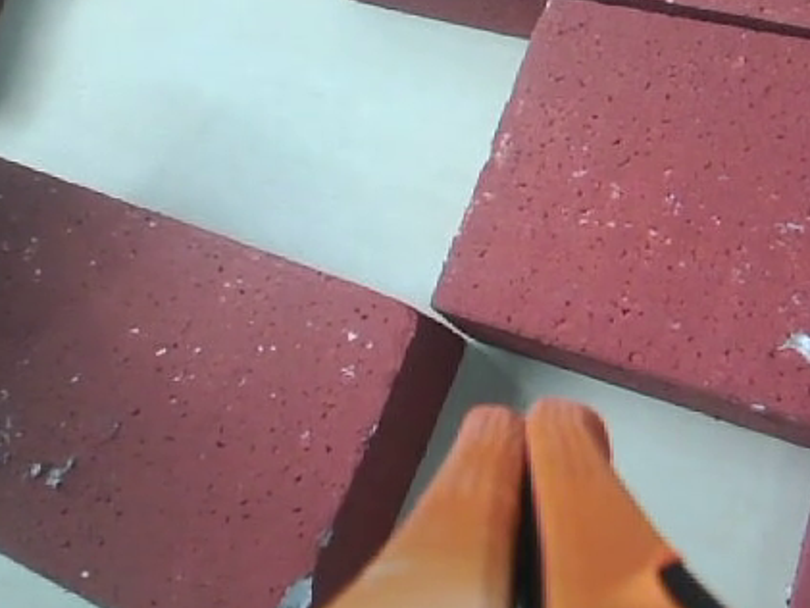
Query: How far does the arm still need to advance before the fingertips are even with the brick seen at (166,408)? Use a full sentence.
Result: The brick seen at (166,408) lies ahead of the gripper tips, along the gripper axis, by 167 mm.
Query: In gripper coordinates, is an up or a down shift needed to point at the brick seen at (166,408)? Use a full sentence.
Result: For pointing at the brick seen at (166,408), the required vertical shift in the gripper's frame is down.
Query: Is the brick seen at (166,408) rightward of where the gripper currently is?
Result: no
